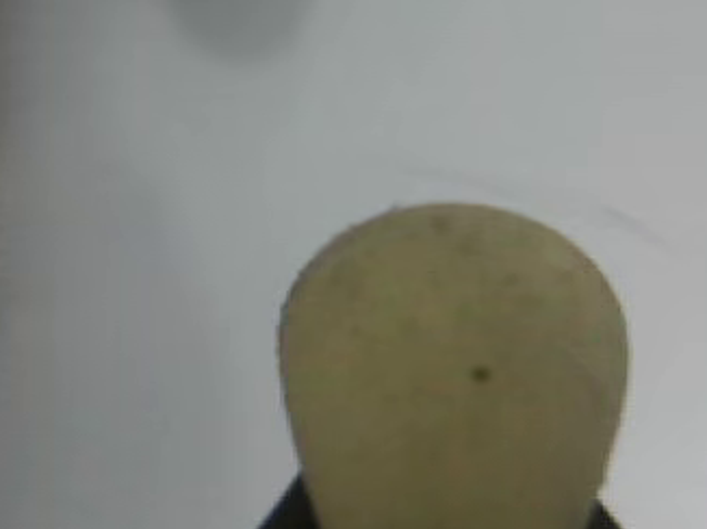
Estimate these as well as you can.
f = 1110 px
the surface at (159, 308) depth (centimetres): 31.4
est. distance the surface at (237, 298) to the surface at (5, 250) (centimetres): 6.6
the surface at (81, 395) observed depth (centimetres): 31.9
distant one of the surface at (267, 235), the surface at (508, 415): surface at (267, 235)
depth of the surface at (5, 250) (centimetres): 31.8
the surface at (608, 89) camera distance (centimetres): 29.5
